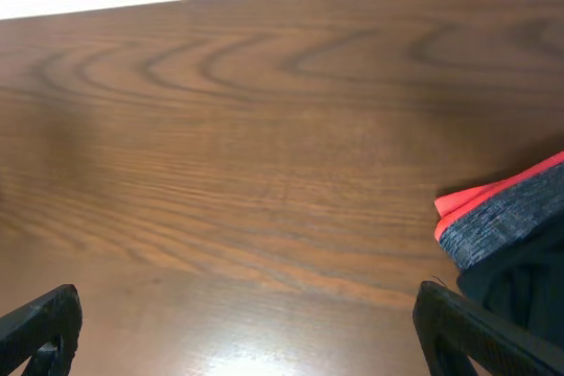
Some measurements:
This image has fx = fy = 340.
fingers to the small black garment at pixel column 522, row 282 how far
Use cm. Roughly is fine.
Answer:
Roughly 26cm.
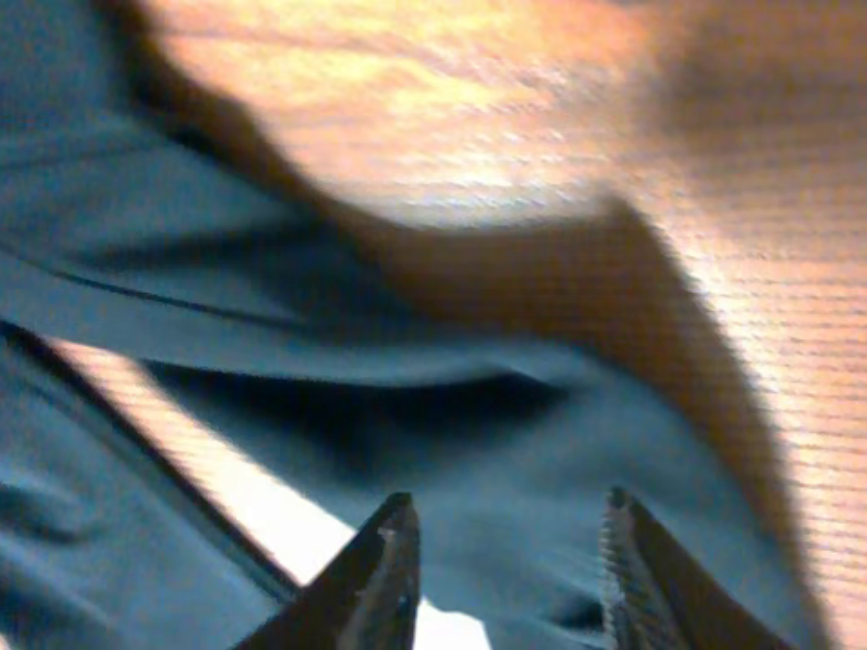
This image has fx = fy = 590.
fingers to the small black garment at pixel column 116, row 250 how far
Use cm. Roughly is fine.
Answer:
Roughly 17cm.
